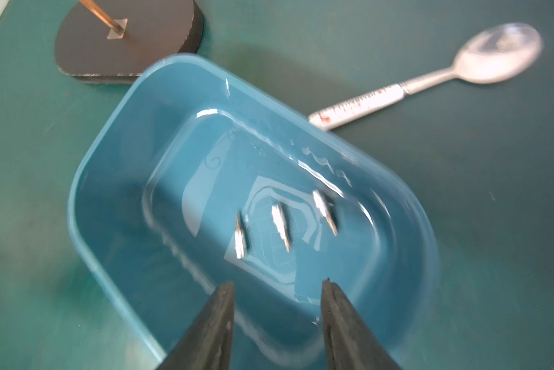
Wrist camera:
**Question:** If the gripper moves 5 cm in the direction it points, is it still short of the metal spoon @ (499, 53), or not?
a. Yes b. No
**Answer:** a

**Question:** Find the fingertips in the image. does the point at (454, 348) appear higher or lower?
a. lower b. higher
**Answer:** a

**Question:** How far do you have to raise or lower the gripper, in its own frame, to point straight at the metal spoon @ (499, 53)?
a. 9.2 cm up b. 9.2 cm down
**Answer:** a

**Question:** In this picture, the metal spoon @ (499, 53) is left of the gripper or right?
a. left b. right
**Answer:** b

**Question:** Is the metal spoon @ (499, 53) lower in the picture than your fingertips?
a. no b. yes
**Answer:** a

